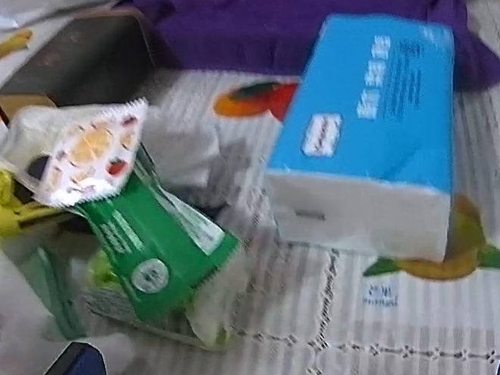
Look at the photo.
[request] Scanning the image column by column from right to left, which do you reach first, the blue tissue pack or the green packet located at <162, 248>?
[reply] the blue tissue pack
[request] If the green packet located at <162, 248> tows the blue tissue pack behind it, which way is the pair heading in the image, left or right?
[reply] left
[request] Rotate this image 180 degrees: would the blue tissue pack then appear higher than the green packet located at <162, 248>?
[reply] no
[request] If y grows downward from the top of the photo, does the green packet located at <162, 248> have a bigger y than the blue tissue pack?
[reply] yes
